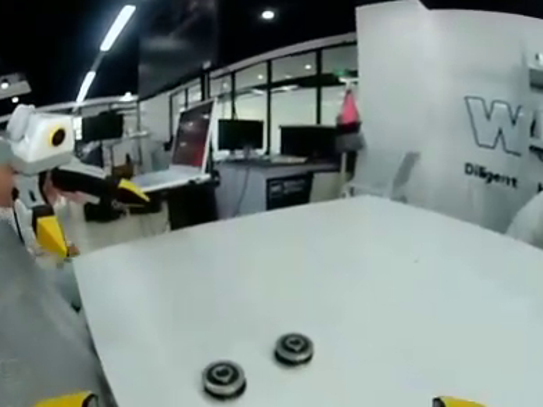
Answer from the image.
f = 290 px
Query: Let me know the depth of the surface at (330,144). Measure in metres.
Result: about 3.270 metres
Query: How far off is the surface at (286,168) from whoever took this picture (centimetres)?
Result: about 231.7 centimetres
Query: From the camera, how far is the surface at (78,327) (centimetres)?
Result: about 30.6 centimetres
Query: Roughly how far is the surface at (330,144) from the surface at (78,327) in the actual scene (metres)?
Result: about 3.219 metres
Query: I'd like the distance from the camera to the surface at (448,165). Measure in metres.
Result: about 2.202 metres
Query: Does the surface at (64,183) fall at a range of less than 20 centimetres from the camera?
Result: no
